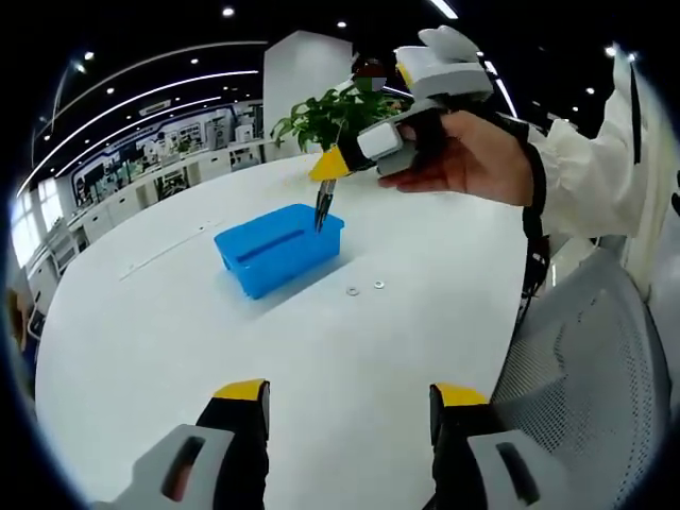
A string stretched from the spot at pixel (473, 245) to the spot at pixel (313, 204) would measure 365 millimetres.
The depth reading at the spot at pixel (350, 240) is 381 millimetres.
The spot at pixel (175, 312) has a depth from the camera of 237 millimetres.
